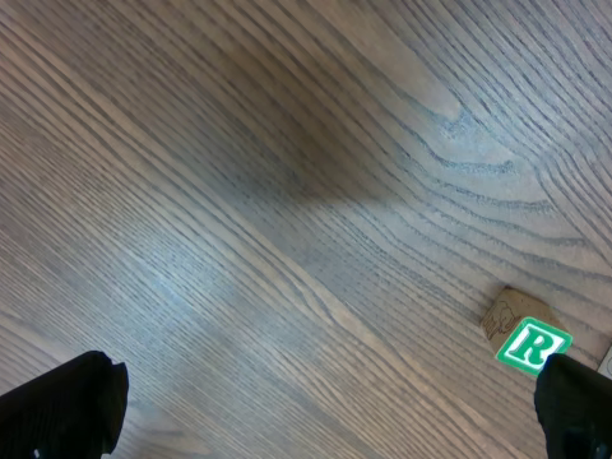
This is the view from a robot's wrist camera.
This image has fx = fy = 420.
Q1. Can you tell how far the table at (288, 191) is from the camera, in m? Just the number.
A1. 0.23

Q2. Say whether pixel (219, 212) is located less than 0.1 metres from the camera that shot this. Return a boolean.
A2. False

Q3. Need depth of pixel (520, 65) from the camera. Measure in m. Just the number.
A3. 0.19

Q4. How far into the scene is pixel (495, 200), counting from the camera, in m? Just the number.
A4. 0.22

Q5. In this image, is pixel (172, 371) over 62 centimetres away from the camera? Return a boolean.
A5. False

